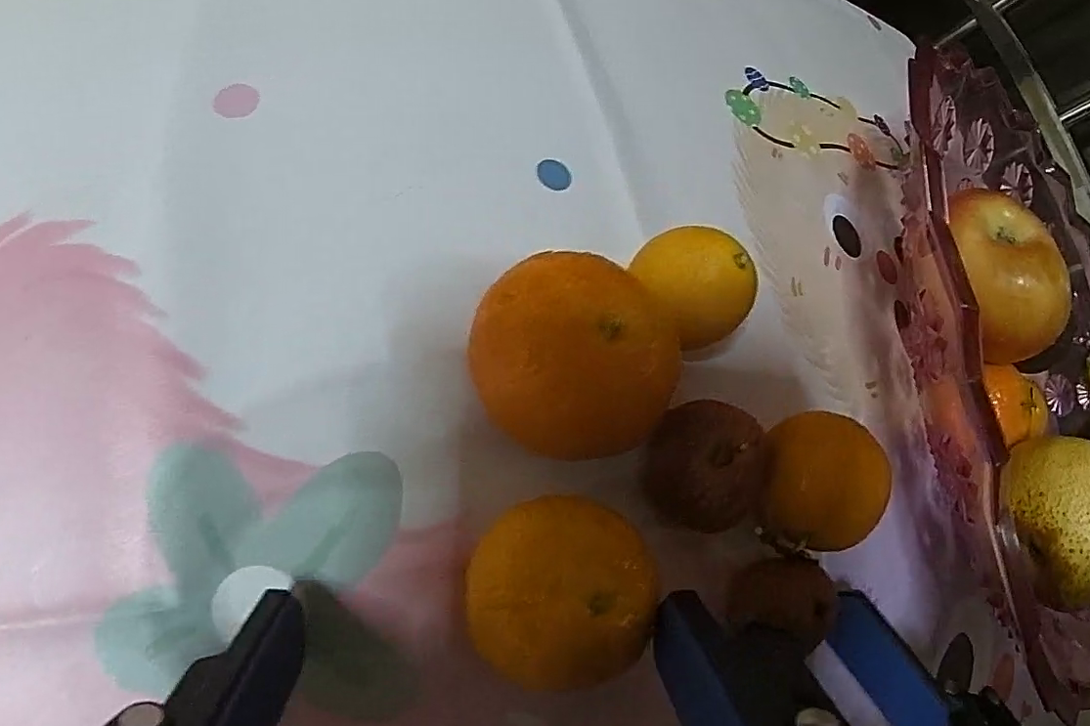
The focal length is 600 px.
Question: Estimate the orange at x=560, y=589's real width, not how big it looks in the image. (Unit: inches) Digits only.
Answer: 1.5

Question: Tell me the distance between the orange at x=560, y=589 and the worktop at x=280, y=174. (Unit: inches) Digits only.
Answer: 4.6

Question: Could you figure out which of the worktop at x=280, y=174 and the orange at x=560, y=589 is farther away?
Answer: worktop

